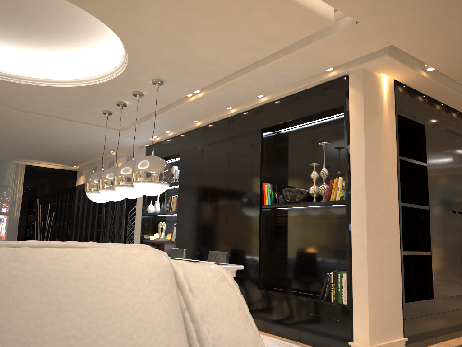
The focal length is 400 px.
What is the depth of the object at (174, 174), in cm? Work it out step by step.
Edges: (175, 165), (175, 182)
Actual size ≈ 27.1 cm
Size in pixels = 182 − 165 = 17 px
Distance from the camera = focal length × actual size / size in pixels = 400 × 27.1 / 17 = 637.6 cm
